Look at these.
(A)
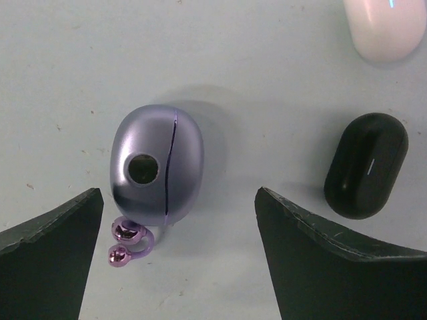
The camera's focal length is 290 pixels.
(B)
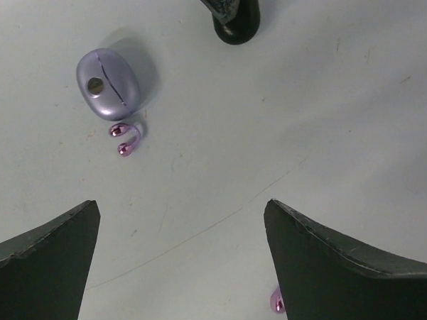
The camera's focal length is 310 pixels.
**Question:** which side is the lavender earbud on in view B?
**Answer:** left

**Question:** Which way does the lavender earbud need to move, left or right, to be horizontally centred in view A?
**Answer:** right

